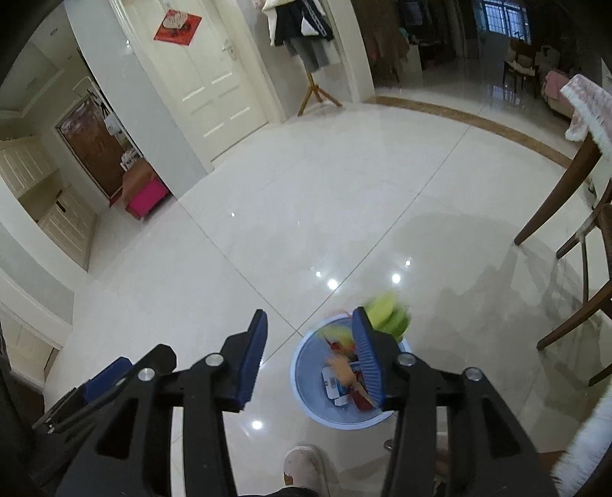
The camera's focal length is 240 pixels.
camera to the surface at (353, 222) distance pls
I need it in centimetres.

The distance from the camera to the surface at (353, 222) is 96.2 centimetres.

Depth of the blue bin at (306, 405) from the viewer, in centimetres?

From the look of it, the blue bin at (306, 405) is 38.3 centimetres from the camera.

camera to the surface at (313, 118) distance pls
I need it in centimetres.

The depth of the surface at (313, 118) is 181.3 centimetres.

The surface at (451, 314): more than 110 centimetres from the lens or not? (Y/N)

N

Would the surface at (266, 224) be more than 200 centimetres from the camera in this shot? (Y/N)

N

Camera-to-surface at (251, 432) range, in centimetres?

In camera coordinates, the surface at (251, 432) has a depth of 57.3 centimetres.

